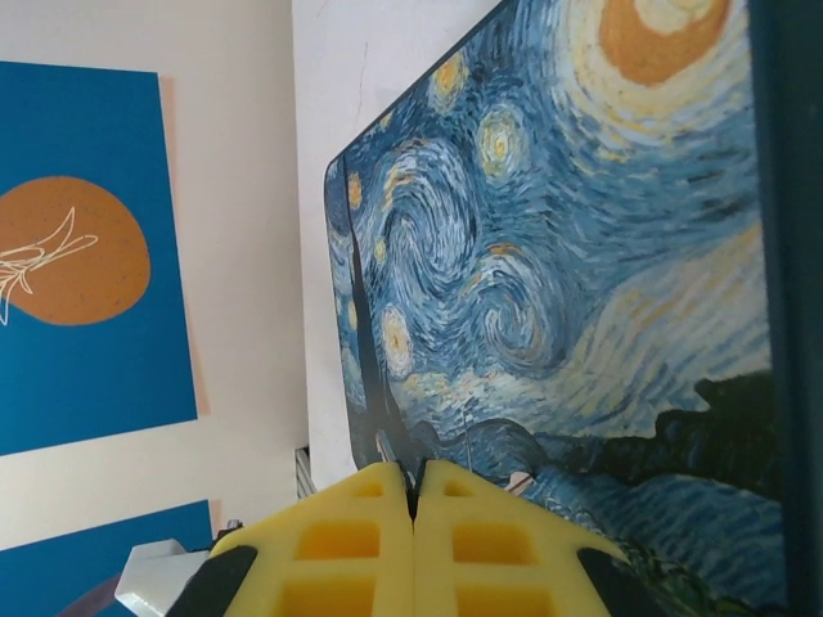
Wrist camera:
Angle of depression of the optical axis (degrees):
25
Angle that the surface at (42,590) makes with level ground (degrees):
90
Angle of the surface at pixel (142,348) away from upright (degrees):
1
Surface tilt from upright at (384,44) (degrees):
90
